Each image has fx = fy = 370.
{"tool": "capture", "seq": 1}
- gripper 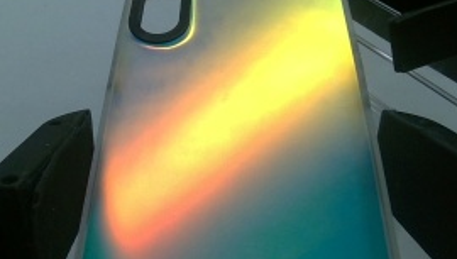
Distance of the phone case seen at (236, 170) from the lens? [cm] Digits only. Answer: 8.1
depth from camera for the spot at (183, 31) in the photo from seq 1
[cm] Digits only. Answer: 9.6
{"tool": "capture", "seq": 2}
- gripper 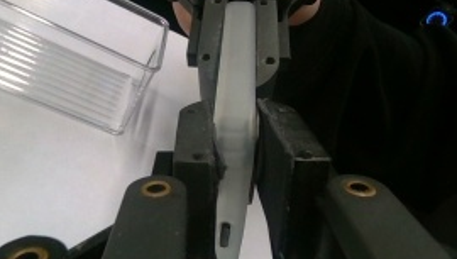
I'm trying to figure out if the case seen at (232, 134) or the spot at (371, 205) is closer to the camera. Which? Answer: spot at (371, 205)
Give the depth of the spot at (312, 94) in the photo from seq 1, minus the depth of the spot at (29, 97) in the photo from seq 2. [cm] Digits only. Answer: -19.0
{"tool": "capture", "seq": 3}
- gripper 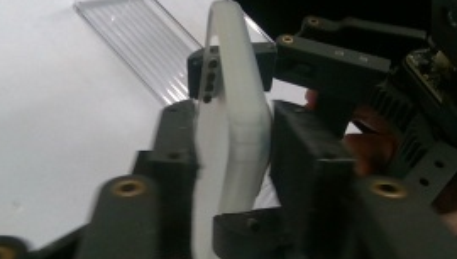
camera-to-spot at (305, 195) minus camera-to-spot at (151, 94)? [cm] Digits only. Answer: -25.6
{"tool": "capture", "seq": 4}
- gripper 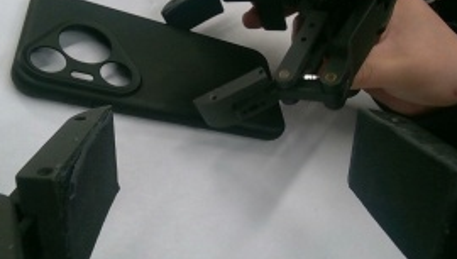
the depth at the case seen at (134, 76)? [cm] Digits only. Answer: 20.5
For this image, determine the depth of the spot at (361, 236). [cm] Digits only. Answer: 23.7
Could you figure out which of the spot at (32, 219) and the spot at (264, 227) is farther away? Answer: spot at (264, 227)
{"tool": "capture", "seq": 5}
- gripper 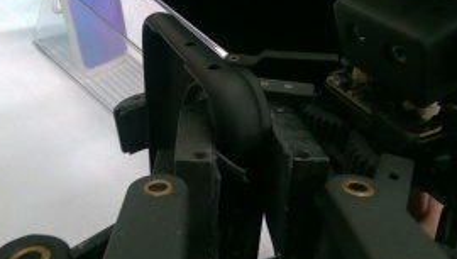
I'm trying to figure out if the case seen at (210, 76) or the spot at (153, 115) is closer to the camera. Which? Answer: case seen at (210, 76)
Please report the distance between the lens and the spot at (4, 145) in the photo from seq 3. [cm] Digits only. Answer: 22.9
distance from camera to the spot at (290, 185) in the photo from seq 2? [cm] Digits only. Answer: 7.7
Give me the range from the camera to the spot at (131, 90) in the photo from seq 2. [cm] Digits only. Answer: 35.6
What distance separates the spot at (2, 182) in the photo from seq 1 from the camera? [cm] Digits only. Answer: 6.3
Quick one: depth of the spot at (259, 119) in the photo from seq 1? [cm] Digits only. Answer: 8.7
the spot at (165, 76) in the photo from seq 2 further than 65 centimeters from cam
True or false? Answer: False.
